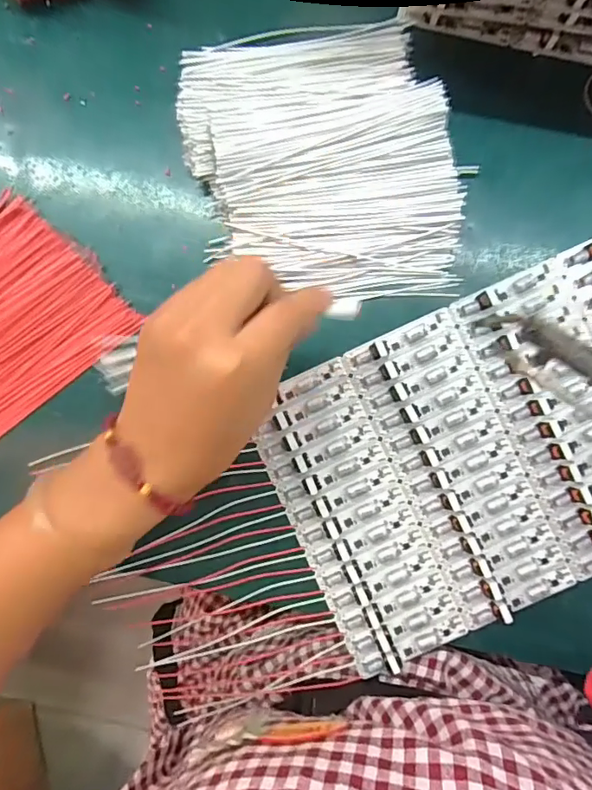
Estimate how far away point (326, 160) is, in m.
0.305
